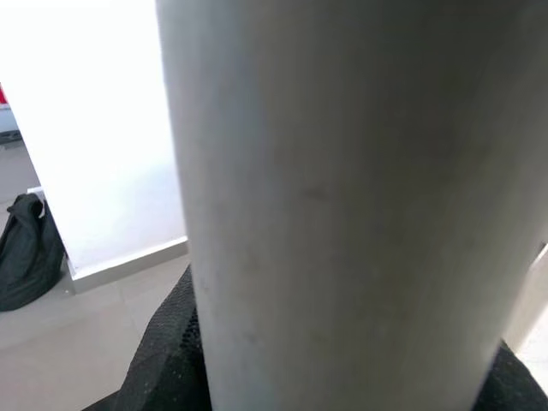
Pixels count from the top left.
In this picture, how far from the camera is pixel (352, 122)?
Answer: 44 mm
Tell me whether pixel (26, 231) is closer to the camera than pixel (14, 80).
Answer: no
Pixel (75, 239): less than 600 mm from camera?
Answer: no
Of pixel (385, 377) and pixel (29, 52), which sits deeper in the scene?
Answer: pixel (29, 52)
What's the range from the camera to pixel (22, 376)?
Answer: 802 mm
